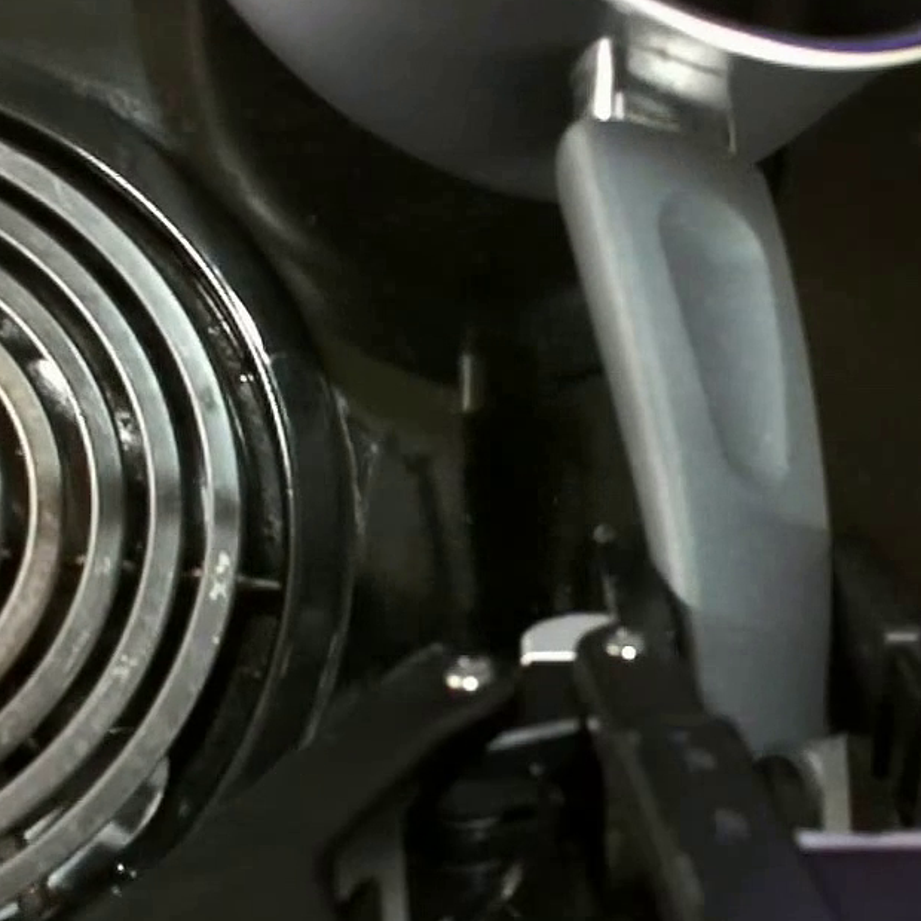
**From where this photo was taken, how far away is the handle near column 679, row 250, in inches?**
6.3 in

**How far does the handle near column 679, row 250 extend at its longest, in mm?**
92 mm

